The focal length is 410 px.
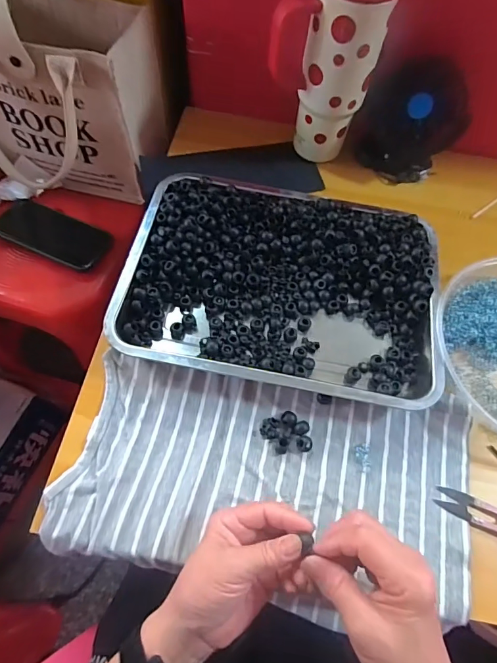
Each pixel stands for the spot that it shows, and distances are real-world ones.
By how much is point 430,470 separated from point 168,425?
0.27 metres

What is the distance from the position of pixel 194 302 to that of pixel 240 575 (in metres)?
0.28

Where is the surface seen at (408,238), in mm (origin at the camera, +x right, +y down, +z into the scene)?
(188, -109, 483)

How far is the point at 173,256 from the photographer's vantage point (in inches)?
18.42

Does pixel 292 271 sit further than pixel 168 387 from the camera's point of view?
Yes

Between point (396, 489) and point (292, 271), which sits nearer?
point (396, 489)

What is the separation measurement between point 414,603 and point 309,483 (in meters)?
0.14

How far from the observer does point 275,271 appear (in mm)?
490

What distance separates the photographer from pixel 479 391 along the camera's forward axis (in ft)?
1.47

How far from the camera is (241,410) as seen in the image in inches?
16.81

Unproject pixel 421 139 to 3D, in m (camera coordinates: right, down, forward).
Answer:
(0.225, -0.250, 0.537)

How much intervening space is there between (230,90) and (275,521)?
0.54 m

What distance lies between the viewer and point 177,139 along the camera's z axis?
59.4cm

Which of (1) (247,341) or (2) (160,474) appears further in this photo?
(1) (247,341)

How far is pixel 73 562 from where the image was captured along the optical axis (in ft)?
2.70

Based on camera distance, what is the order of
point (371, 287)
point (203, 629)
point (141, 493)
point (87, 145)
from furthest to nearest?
point (87, 145) → point (371, 287) → point (141, 493) → point (203, 629)

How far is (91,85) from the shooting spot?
481 millimetres

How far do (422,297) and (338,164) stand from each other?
9.99 inches

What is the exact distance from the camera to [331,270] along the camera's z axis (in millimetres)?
482

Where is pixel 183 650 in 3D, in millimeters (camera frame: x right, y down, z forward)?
(-48, 237, 305)

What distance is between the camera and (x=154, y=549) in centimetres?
37.3

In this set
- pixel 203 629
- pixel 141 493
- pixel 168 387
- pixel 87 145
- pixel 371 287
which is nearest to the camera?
pixel 203 629

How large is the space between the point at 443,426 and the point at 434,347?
0.08 m
